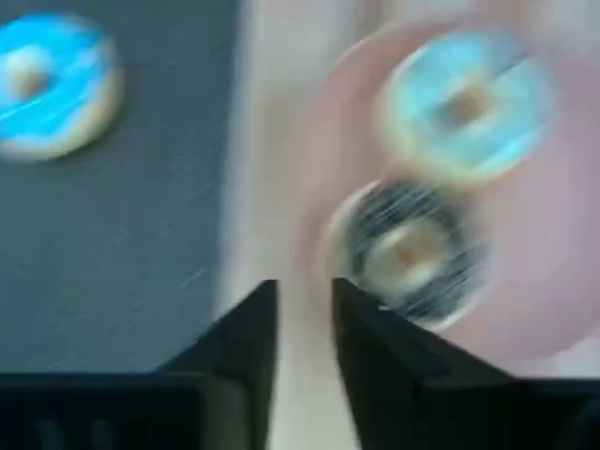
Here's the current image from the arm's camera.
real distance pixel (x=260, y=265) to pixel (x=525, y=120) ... 14.8 centimeters.
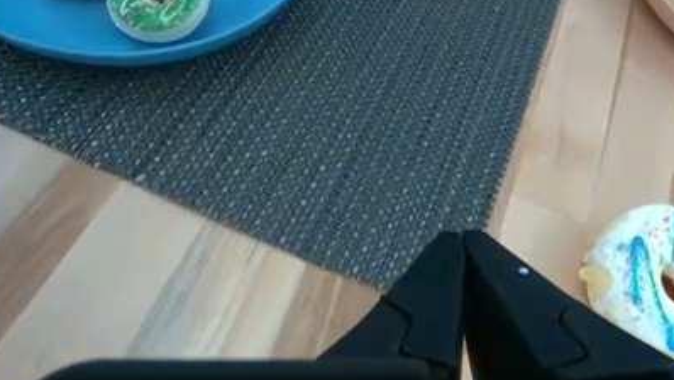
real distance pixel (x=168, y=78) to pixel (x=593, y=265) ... 22.3 centimeters.
